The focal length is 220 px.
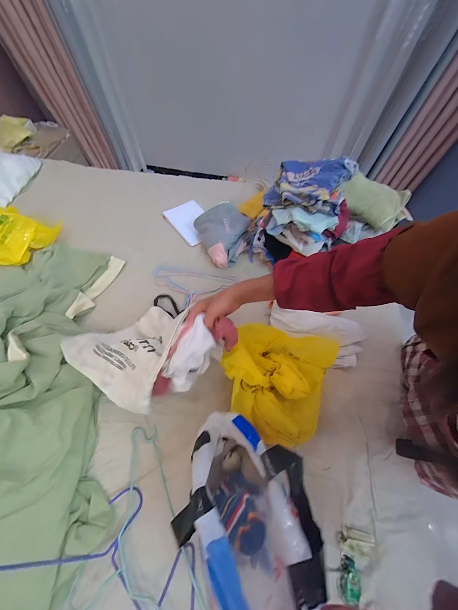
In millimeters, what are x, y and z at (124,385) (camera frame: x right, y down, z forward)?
(-225, 174, 470)

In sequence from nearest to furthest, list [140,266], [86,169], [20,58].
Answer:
[140,266]
[86,169]
[20,58]

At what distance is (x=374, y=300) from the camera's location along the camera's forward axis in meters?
0.334

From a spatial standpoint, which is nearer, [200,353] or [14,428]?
[200,353]

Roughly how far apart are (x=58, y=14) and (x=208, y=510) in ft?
6.628

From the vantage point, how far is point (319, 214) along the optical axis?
22.18 inches

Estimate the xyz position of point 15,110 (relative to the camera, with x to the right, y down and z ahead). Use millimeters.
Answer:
(-1523, -1387, 1554)

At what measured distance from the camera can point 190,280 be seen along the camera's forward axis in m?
0.731

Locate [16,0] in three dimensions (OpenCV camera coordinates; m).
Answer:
(-0.999, -1.431, 1.024)

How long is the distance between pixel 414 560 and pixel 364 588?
127 mm

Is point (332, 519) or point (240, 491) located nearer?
point (240, 491)

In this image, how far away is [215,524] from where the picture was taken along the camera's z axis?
303 millimetres

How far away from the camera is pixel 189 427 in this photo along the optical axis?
0.555 m

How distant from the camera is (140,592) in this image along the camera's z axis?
41.3 centimetres

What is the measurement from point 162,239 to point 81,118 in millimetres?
1332

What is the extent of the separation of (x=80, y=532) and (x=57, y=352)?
38.2 cm

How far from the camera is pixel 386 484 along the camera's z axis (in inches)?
19.83

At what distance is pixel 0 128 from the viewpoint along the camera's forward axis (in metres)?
1.321

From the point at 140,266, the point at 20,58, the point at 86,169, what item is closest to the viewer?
the point at 140,266

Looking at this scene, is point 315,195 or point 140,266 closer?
point 315,195

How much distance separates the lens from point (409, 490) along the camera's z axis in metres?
0.501

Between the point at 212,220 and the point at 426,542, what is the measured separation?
97.6cm

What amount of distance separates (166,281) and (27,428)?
1.624 feet
